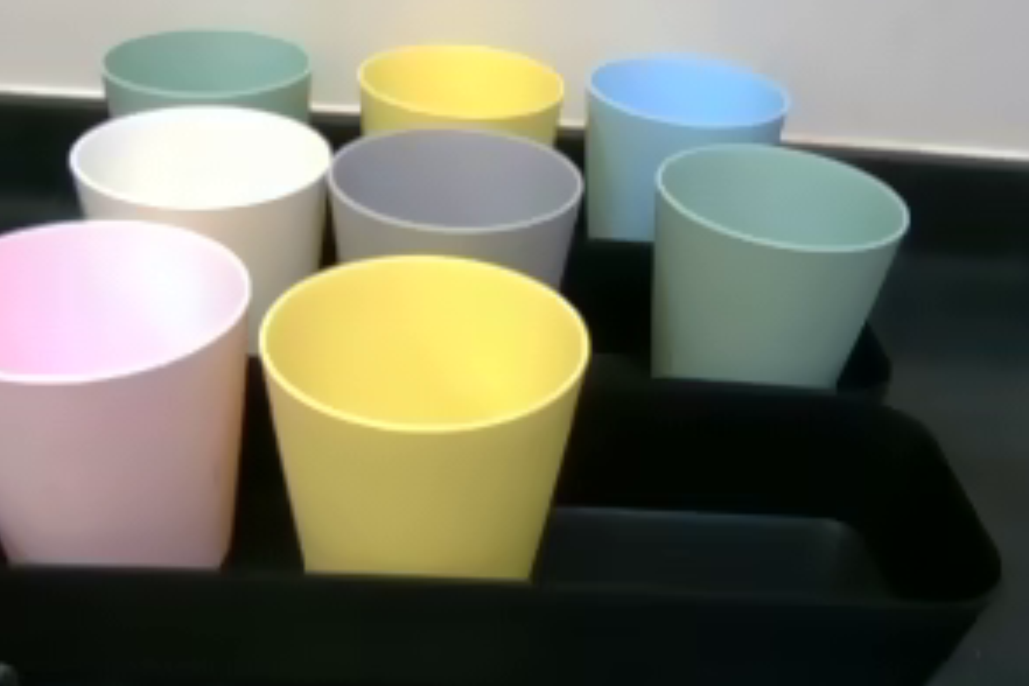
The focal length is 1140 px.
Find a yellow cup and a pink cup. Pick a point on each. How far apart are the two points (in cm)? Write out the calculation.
Yellow cup: pixel (425, 344), depth ≈ 31.0 cm
Pink cup: pixel (82, 320), depth ≈ 29.7 cm
Gap in the image plane ≈ 8.9 cm
Depth gap = 31.0 - 29.7 = 1.3 cm
Straight-line distance = √(gap in the image plane² + depth gap²) = √(8.9² + 1.3²) = 9.0 cm
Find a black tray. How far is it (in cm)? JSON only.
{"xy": [764, 565], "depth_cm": 34.7}
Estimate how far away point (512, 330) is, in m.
0.301
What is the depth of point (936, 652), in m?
0.292
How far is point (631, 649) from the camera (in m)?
0.286
